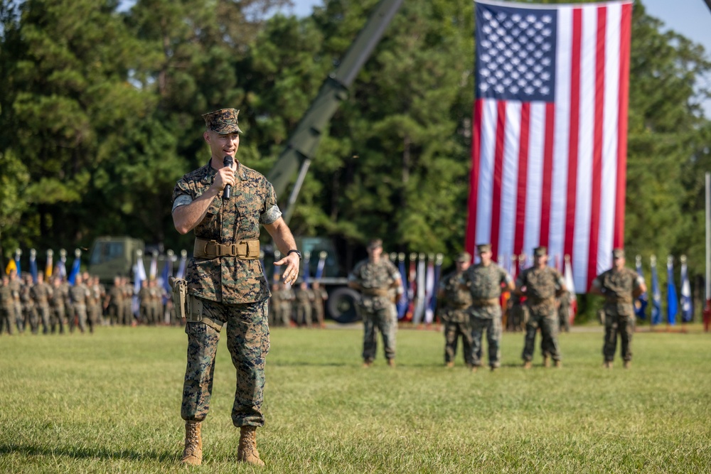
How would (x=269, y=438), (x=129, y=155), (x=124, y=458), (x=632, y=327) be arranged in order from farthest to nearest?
(x=129, y=155), (x=632, y=327), (x=269, y=438), (x=124, y=458)

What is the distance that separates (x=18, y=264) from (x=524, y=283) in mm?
31665

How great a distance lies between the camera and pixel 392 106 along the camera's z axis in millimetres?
49062

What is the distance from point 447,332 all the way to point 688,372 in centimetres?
402

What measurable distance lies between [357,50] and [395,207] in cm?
1877

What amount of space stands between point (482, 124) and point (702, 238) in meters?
35.8

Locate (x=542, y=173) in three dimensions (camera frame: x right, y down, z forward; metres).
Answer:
(5.18, -1.75, 27.62)

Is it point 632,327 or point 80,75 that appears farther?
point 80,75

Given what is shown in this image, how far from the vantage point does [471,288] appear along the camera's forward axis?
16438mm

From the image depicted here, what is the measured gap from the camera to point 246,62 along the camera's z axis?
49.6m

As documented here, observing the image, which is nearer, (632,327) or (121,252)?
(632,327)

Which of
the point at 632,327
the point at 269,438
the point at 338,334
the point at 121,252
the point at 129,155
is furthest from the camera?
the point at 129,155

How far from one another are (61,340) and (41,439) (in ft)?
58.4

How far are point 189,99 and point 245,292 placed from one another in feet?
146

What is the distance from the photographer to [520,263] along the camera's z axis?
3275 cm

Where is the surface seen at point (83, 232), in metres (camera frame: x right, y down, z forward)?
(-13.50, -0.21, 49.56)

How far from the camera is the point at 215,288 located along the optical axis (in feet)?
20.7

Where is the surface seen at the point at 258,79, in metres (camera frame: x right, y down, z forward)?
(-4.84, -7.83, 49.75)

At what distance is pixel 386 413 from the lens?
970 centimetres

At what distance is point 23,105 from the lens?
44.9 meters

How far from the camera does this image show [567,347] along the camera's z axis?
2425 centimetres

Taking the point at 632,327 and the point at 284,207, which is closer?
the point at 632,327

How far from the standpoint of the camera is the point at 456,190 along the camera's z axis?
48.5 m
